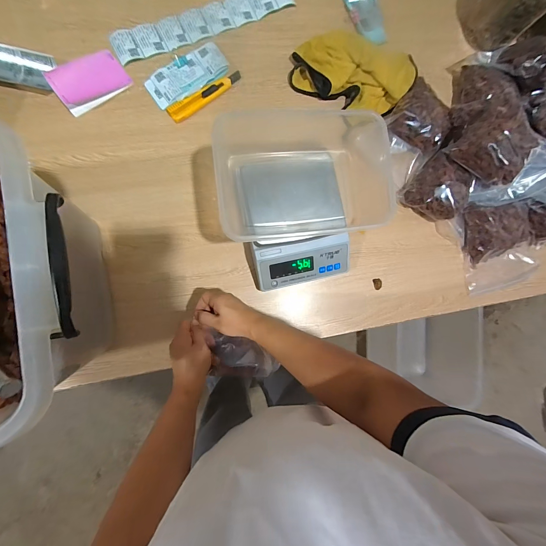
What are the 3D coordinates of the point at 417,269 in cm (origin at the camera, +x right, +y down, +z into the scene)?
(31.8, -0.7, 60.8)

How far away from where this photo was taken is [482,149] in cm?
50.5

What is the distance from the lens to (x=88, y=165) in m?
0.51

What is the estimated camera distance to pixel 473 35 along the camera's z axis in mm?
616

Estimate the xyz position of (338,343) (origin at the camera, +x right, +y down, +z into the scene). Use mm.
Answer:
(306, 326, 1278)

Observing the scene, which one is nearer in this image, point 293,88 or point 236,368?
point 236,368

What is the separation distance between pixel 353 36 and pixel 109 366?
78.4cm

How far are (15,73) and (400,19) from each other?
806 mm

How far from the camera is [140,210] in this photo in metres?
0.53

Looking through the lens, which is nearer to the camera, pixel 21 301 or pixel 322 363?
pixel 21 301

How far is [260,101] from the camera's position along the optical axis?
0.56 meters

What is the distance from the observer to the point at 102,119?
0.52 meters

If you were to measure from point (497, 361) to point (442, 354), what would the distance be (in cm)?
50.7

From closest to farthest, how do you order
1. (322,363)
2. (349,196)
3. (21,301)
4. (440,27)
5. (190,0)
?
(21,301) → (322,363) → (349,196) → (190,0) → (440,27)

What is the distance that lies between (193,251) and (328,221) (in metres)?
0.27

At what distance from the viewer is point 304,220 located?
500mm

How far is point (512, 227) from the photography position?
0.56 meters

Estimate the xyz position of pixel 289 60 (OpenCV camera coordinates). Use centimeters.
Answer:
(3.5, -44.0, 56.8)

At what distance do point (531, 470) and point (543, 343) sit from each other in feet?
5.51

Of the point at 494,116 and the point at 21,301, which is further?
the point at 494,116

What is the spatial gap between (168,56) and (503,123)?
634 mm

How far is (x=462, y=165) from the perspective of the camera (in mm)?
542

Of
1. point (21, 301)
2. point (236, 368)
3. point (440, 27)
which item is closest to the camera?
point (21, 301)
